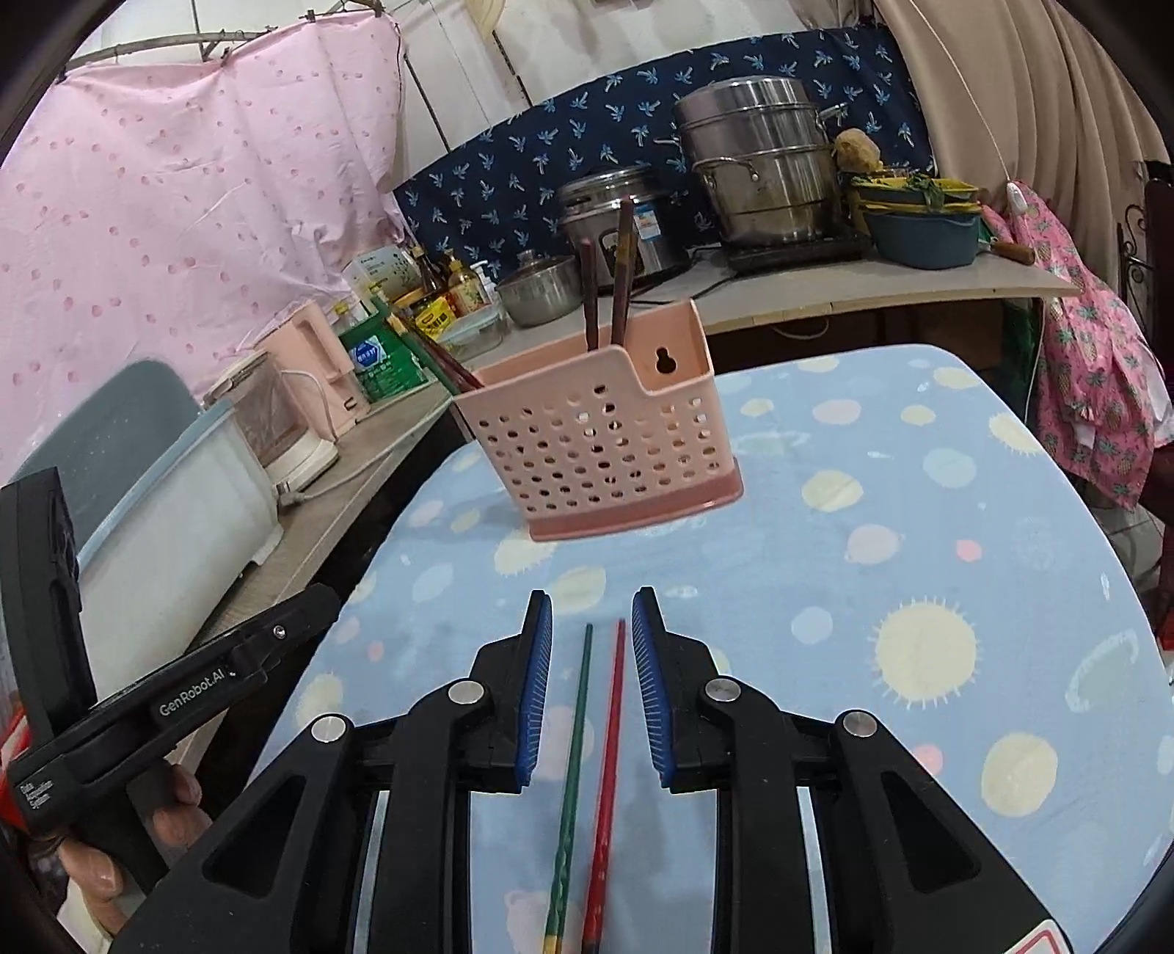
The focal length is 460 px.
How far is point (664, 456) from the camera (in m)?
0.329
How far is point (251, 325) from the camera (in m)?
0.686
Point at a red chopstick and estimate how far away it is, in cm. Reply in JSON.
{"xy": [605, 789], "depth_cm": 20.2}
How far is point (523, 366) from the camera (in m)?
0.360
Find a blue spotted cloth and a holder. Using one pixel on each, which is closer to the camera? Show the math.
Blue spotted cloth: at (486, 200), depth ≈ 105.8 cm
Holder: at (613, 439), depth ≈ 32.3 cm
Comparison: 32.3 < 105.8
Closer: holder
